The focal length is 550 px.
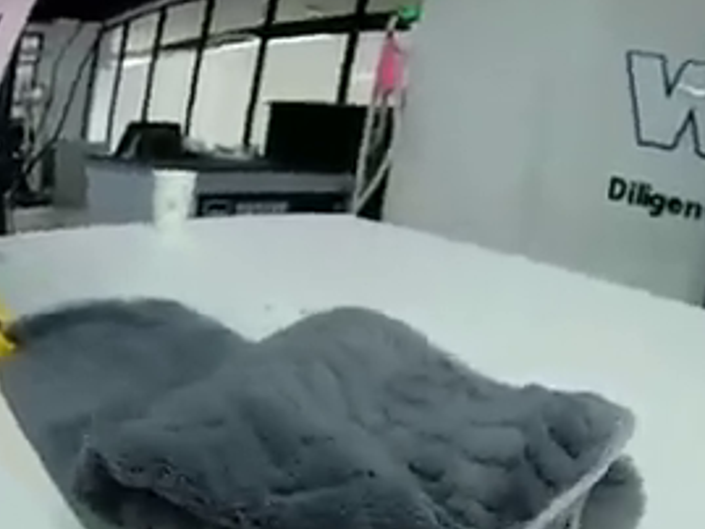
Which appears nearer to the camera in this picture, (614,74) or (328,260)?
(328,260)

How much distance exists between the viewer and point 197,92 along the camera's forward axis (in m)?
5.309

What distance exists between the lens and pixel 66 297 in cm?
46.4

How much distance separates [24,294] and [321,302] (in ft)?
0.952

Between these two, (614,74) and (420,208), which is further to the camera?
(420,208)

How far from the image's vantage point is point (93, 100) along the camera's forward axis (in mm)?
6843

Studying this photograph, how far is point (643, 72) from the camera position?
88.55 inches

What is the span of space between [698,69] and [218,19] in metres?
4.453

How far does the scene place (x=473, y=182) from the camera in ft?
9.160

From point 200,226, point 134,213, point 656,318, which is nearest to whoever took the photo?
point 656,318

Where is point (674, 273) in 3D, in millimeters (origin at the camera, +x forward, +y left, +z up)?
(2213, -1449, -11)

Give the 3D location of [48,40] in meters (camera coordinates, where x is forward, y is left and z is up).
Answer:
(6.040, 4.084, 2.979)

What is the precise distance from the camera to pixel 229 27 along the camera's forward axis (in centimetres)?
497.9

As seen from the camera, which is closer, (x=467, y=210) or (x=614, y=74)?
(x=614, y=74)

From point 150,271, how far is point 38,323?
0.248 metres

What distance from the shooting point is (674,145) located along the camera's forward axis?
218.5 centimetres

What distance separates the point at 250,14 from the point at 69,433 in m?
5.222

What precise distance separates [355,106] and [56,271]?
131.99 inches

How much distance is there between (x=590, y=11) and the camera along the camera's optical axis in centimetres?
237.8

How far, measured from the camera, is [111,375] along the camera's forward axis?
28.4 centimetres

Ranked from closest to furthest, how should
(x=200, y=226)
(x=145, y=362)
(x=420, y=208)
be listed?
(x=145, y=362)
(x=200, y=226)
(x=420, y=208)

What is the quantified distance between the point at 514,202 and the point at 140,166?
187.0cm

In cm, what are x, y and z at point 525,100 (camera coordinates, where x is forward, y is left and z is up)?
(259.2, -82.5, 83.8)
